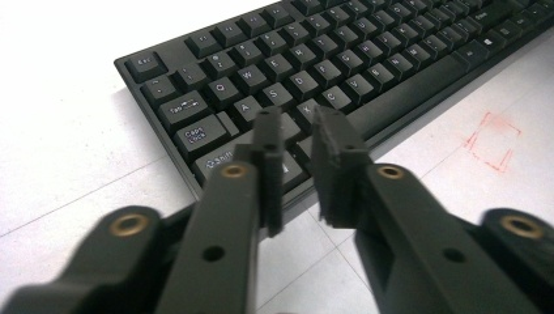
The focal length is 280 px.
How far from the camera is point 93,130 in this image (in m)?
0.16

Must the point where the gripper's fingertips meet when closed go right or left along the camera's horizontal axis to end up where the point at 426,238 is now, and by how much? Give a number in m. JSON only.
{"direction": "right", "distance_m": 0.025}

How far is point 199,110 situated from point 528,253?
0.447 ft

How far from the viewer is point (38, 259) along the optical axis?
123 millimetres

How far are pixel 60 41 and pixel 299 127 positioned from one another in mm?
173

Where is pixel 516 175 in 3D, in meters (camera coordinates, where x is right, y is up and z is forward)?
(0.146, -0.011, 0.171)

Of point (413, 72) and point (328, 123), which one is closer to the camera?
point (328, 123)

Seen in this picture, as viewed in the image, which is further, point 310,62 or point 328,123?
point 310,62

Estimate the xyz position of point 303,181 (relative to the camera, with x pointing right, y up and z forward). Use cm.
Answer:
(1.3, -1.2, 14.1)

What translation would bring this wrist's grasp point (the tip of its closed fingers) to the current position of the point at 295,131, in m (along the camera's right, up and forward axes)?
(0.005, 0.009, 0.041)

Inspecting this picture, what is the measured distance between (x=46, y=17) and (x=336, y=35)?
0.672ft

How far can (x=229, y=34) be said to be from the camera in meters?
0.18

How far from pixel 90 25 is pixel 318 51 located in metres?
0.16

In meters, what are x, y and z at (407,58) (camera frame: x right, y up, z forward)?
(0.088, 0.067, 0.191)

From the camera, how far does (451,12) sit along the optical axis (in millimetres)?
217

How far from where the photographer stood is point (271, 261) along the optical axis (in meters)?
0.13

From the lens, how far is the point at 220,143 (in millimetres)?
144

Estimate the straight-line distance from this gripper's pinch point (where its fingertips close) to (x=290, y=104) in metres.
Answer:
0.06

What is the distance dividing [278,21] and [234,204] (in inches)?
6.42

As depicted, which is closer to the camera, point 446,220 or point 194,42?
point 446,220

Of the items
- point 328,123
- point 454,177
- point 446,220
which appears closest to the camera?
point 446,220

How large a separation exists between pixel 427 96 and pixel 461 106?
0.138 ft

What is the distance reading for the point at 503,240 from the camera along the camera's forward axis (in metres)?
0.06

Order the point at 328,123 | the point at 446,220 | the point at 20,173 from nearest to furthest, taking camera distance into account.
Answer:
the point at 446,220 → the point at 328,123 → the point at 20,173

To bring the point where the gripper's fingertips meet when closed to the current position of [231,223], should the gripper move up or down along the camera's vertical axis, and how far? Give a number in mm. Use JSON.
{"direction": "down", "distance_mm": 18}

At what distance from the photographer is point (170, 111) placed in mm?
146

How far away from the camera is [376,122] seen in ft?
0.52
